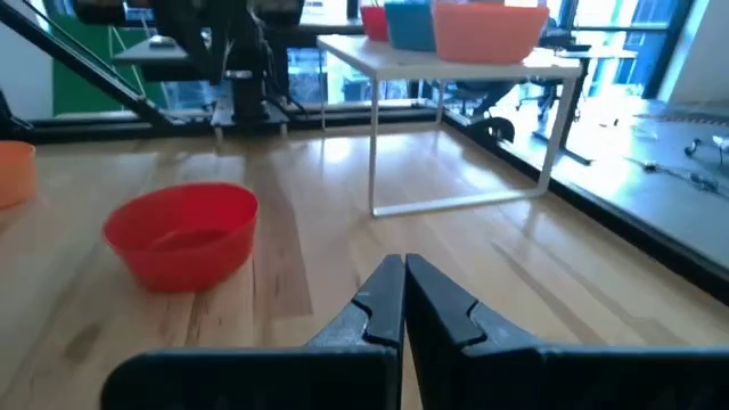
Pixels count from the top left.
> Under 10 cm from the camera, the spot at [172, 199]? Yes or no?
no
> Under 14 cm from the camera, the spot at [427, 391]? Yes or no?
yes
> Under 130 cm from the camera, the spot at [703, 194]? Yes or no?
no
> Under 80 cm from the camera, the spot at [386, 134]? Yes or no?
yes
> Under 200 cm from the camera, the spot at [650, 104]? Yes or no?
no
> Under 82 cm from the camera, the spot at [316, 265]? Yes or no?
yes
